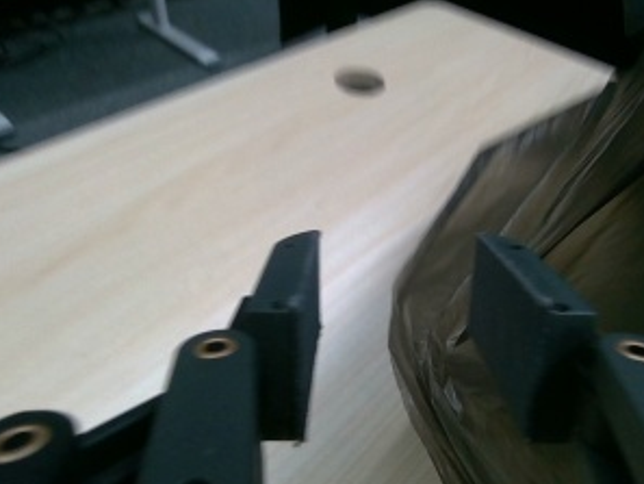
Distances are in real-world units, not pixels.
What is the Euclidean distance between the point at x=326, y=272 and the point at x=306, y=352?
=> 20.6 centimetres.
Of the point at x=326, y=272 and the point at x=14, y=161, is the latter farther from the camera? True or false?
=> True.
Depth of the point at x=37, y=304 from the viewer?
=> 26.4 centimetres.
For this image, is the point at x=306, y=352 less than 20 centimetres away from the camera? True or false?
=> True.
